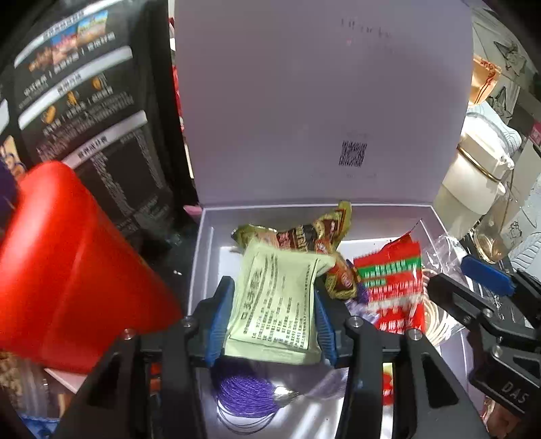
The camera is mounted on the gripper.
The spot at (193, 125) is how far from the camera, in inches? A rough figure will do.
~4 in
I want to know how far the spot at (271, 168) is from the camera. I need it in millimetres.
~136 mm
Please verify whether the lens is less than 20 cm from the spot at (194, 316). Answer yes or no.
yes
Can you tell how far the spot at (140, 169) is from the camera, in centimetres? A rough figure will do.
~12 cm
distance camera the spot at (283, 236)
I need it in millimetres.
~143 mm
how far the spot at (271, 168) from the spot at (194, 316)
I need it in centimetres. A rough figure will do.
~10 cm
